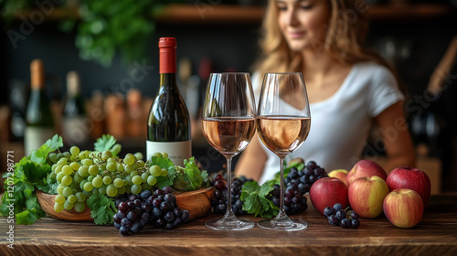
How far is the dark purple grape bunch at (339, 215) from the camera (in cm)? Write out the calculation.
Edge pixels: (323, 211), (359, 221)
Physical size ≈ 6.0 cm
Apparent size = √((359 − 323)² + (221 − 211)²) = 37 px
Focal length ≈ 440 px
Distance = focal length × physical size / apparent size = 440 × 6.0 / 37 = 71.4 cm
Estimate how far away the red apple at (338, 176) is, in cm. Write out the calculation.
Edge pixels: (327, 174), (347, 184)
Physical size ≈ 4.5 cm
Apparent size = √((347 − 327)² + (184 − 174)²) = 22 px
Distance = focal length × physical size / apparent size = 440 × 4.5 / 22 = 90.0 cm
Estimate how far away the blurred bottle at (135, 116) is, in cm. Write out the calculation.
Edge pixels: (135, 88), (136, 138)
Physical size ≈ 26.7 cm
Apparent size = √((136 − 135)² + (138 − 88)²) = 50 px
Distance = focal length × physical size / apparent size = 440 × 26.7 / 50 = 235.0 cm
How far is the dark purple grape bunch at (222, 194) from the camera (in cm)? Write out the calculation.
Edge pixels: (220, 173), (220, 214)
Physical size ≈ 7.4 cm
Apparent size = 214 − 173 = 41 px
Distance = focal length × physical size / apparent size = 440 × 7.4 / 41 = 79.4 cm
